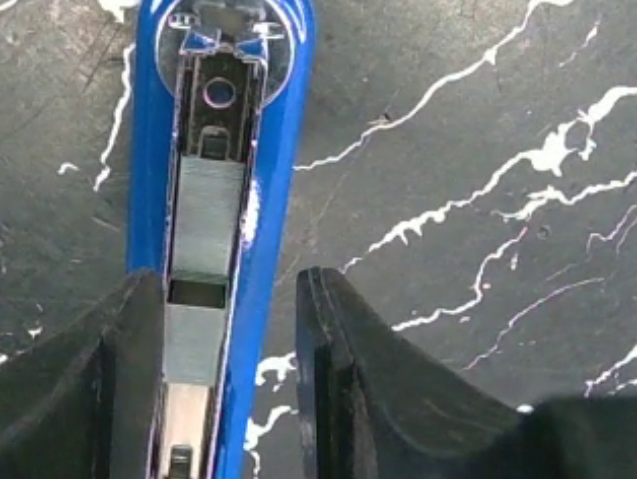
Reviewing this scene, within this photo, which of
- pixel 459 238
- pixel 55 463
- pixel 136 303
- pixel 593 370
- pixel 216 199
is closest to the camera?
pixel 55 463

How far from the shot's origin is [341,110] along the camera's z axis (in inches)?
7.05

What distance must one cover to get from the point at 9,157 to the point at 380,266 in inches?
3.62

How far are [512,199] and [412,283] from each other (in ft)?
0.104

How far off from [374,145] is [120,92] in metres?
0.058

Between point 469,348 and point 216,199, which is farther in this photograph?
point 469,348

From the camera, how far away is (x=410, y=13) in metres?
0.170

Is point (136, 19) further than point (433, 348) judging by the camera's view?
No

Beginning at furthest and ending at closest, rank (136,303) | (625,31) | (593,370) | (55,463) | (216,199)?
1. (593,370)
2. (625,31)
3. (216,199)
4. (136,303)
5. (55,463)

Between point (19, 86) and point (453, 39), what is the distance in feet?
0.313

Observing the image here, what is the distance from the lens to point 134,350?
0.105m

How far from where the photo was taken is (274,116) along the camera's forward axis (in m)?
0.168

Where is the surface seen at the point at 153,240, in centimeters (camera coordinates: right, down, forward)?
(-3.8, 0.0, 18.3)

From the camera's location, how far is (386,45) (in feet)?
0.567

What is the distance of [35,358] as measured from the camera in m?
0.096

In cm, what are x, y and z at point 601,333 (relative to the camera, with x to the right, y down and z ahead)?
(7.4, 2.4, 21.5)

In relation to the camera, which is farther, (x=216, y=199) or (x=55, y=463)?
(x=216, y=199)

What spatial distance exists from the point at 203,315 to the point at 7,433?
0.326ft

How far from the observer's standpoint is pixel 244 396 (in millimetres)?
209

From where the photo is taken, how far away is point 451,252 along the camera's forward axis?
0.199 m

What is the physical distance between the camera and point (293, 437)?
0.733ft

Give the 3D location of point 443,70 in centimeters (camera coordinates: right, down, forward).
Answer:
(2.8, -3.8, 17.7)

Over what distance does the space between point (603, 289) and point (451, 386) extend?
13.1 centimetres
